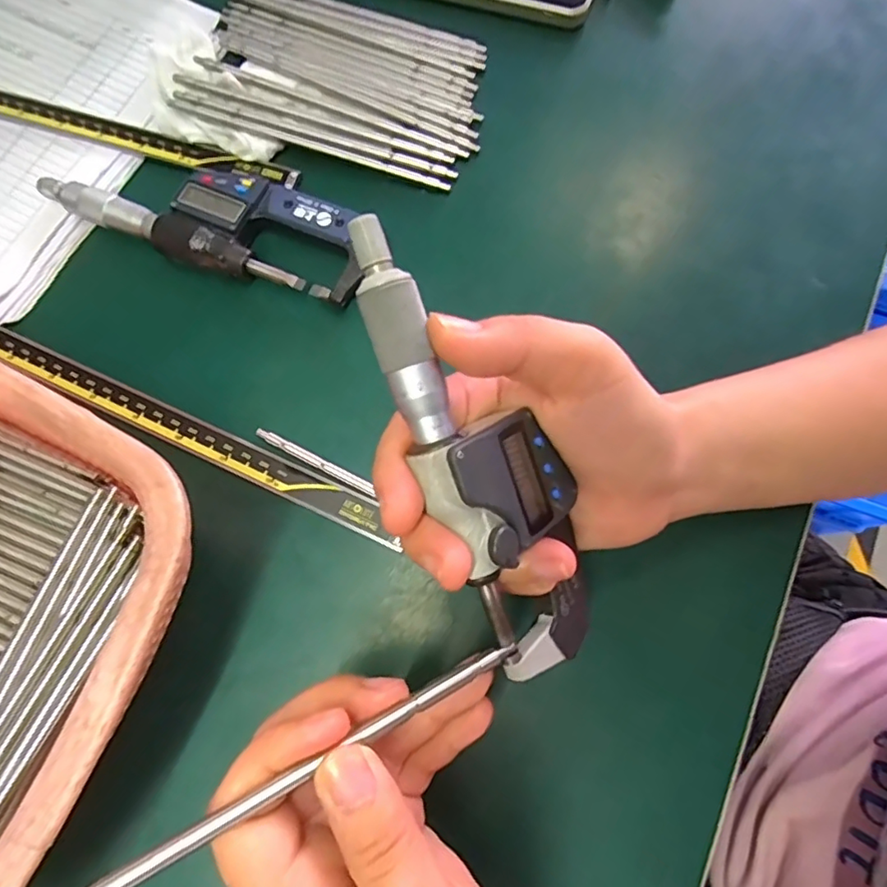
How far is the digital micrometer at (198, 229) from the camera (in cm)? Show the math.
Opposite edges: (37, 183), (359, 268)
True span ~ 17.6 cm
Span in the image = sqrt((359 - 37)**2 + (268 - 183)**2) = 333 px
Focal length ~ 570 px
Distance = focal length * true span / span in the image = 570 * 17.6 / 333 = 30.1 cm
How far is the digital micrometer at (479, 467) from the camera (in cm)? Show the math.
Opposite edges: (363, 215), (574, 658)
True span ~ 15.4 cm
Span in the image = sqrt((574 - 363)**2 + (658 - 215)**2) = 491 px
Distance = focal length * true span / span in the image = 570 * 15.4 / 491 = 17.9 cm
